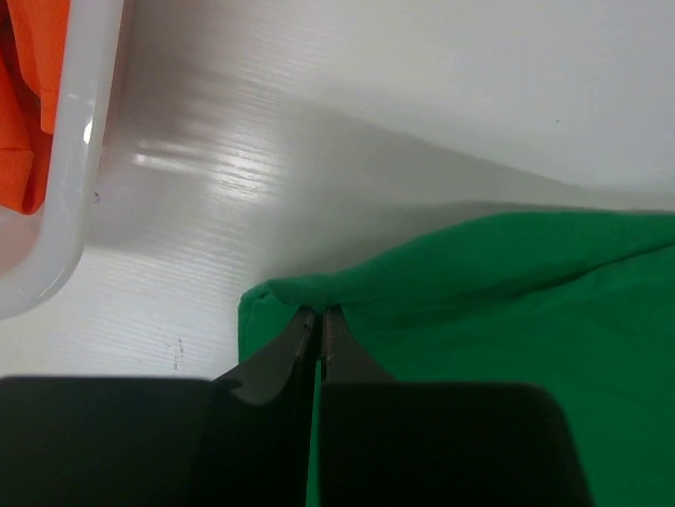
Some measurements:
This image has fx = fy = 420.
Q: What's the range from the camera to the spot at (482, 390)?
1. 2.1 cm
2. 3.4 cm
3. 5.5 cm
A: 2
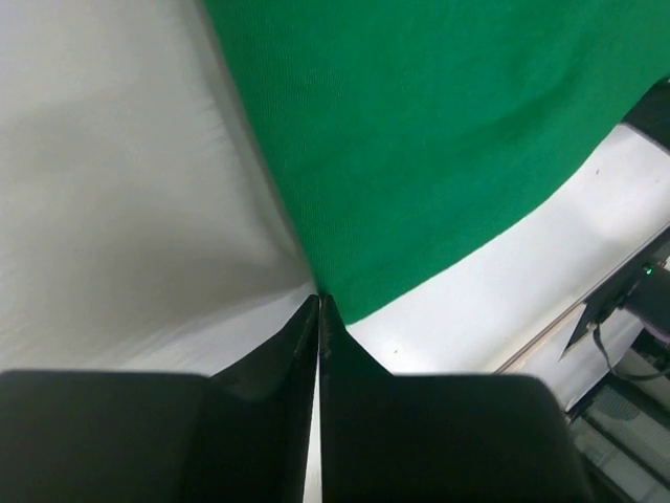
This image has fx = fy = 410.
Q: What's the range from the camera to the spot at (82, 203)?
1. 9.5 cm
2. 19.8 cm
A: 1
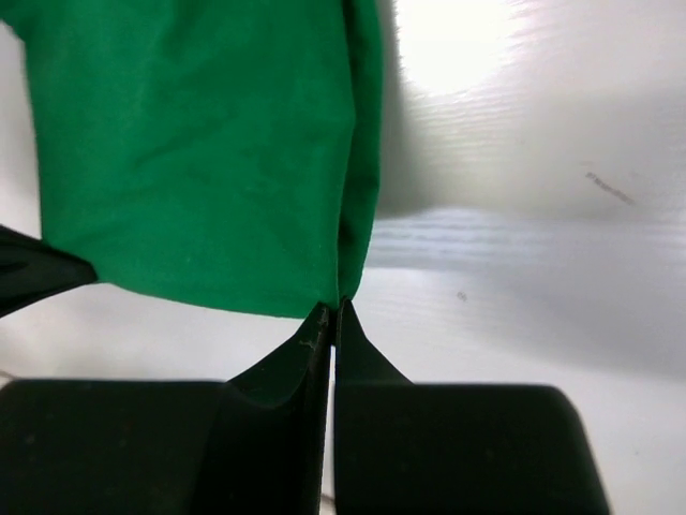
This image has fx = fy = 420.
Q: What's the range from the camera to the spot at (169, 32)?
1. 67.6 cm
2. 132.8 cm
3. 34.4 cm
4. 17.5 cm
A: 4
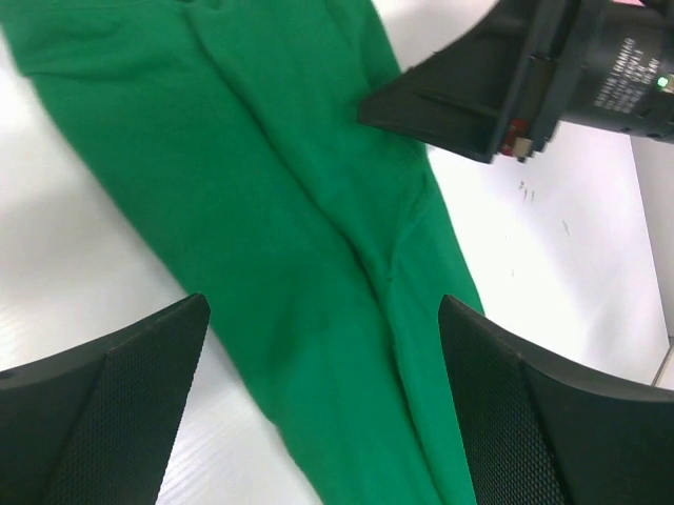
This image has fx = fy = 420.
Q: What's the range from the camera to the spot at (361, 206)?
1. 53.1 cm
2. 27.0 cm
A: 2
